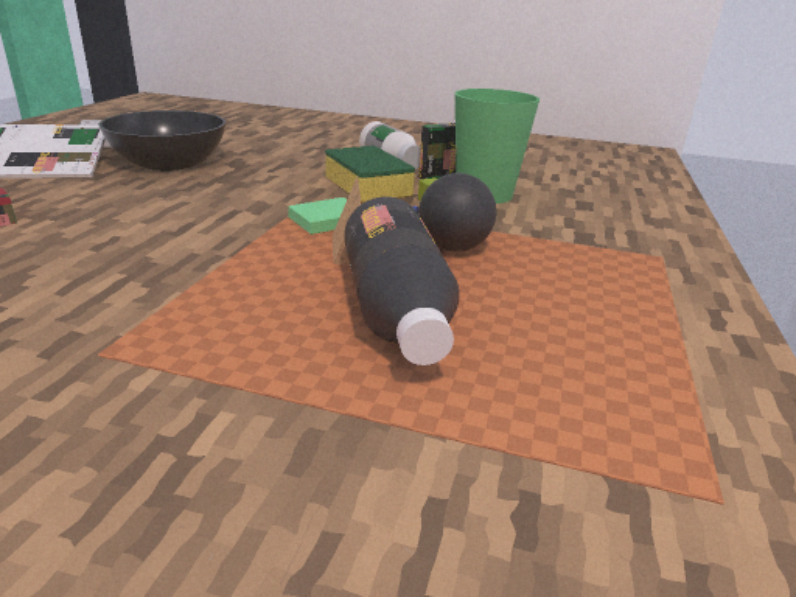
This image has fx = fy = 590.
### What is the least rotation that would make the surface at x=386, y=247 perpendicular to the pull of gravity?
roughly 25°

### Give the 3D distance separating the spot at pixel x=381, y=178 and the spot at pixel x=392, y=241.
roughly 262 mm

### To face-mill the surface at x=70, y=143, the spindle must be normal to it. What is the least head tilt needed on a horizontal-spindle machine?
roughly 75°

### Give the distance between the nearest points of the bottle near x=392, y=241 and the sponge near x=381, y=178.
roughly 166 mm

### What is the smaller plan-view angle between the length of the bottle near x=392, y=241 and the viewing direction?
roughly 12°

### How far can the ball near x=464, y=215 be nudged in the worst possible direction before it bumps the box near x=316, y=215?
roughly 62 mm

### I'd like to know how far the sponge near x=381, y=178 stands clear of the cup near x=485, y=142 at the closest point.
roughly 48 mm

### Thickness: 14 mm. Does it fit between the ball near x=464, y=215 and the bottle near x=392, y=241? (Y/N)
Y

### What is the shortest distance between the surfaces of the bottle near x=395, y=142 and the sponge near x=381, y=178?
roughly 12 mm

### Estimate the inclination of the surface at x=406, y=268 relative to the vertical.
roughly 57°

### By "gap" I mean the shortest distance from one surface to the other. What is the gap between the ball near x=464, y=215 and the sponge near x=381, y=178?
roughly 106 mm

